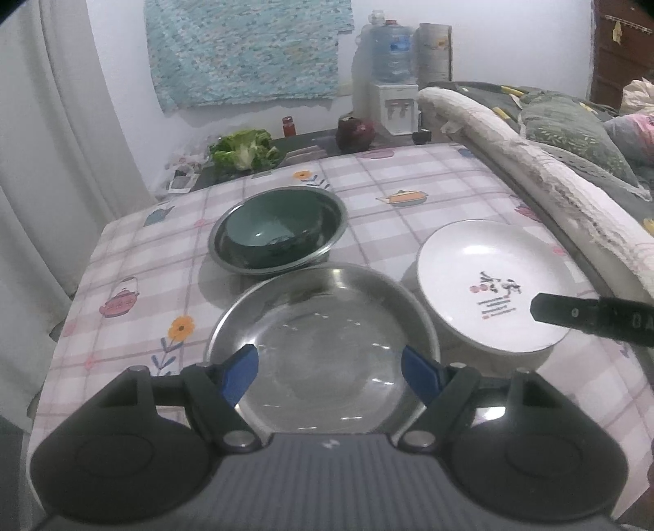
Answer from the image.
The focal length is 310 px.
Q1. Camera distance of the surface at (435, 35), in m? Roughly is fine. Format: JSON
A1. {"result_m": 1.43}

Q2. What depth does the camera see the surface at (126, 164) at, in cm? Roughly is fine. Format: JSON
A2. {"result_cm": 136}

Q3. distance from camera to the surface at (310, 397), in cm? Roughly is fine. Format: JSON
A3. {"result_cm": 25}

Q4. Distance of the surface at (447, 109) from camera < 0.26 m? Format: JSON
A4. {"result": false}

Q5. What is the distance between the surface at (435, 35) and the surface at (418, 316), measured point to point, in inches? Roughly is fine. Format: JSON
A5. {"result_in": 82}

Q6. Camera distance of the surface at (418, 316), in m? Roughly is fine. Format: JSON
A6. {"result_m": 0.25}

